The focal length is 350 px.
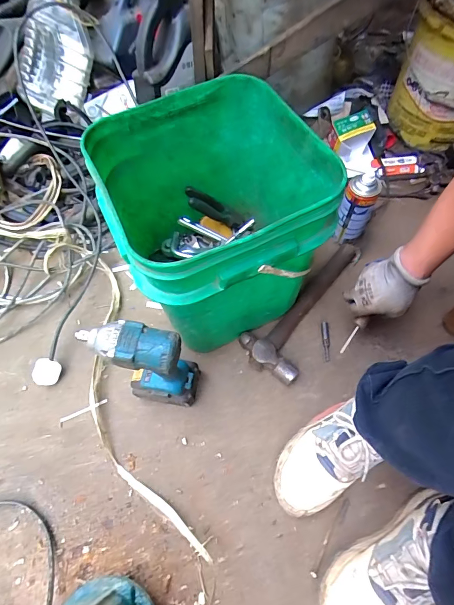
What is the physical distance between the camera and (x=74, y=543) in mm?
571

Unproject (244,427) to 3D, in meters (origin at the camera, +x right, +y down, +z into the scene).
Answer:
(0.032, 0.236, 0.661)

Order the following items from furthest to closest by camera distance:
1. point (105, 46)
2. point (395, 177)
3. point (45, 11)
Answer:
1. point (395, 177)
2. point (105, 46)
3. point (45, 11)

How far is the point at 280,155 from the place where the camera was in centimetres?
58.3

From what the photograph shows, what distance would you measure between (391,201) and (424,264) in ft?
1.240

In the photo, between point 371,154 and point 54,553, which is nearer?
point 54,553

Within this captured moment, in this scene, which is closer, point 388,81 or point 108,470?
point 108,470

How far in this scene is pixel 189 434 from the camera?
65.4 centimetres

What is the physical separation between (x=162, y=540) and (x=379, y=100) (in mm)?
1044

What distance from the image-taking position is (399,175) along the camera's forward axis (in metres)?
0.837

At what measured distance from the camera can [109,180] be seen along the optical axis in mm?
607

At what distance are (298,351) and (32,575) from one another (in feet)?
1.915

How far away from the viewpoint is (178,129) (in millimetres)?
603

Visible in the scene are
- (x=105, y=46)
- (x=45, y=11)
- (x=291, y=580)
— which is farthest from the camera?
(x=105, y=46)

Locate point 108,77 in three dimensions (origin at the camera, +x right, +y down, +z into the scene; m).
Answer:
(-0.282, -0.535, 0.828)

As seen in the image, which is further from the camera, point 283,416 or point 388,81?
point 388,81

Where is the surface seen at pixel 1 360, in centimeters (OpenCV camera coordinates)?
(-45.3, 11.8, 70.2)

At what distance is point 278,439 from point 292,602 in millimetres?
235

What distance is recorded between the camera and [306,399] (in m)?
0.674

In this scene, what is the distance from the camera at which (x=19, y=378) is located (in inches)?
27.22

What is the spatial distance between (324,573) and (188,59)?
0.959 m

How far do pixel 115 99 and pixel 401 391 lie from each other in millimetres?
851

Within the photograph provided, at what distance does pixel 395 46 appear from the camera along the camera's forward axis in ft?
2.676
